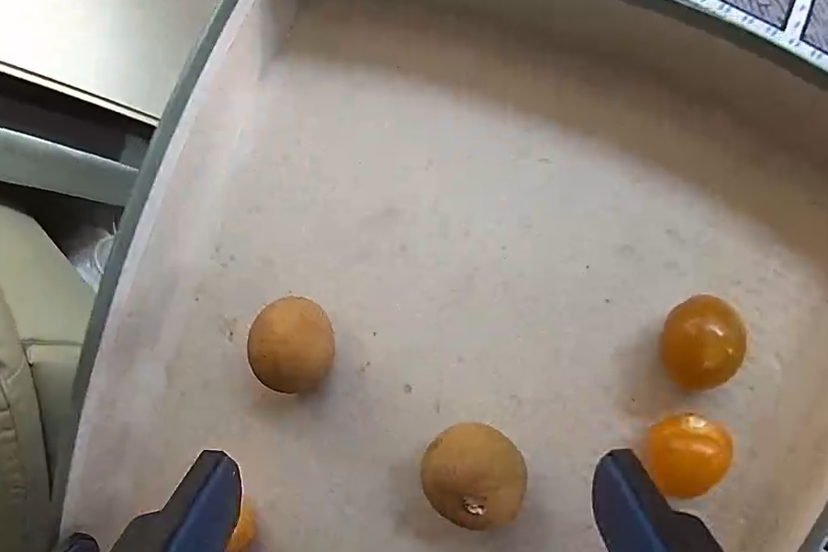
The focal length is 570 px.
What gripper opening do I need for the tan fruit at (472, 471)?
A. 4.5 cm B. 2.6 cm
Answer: B. 2.6 cm
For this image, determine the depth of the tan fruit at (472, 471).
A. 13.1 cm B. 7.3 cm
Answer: A. 13.1 cm
